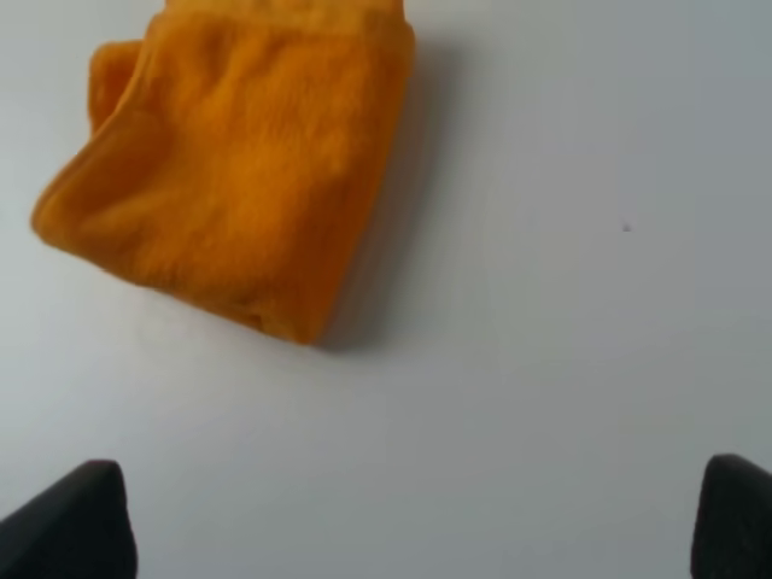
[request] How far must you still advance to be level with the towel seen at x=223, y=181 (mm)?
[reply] 280
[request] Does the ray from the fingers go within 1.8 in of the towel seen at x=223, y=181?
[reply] No
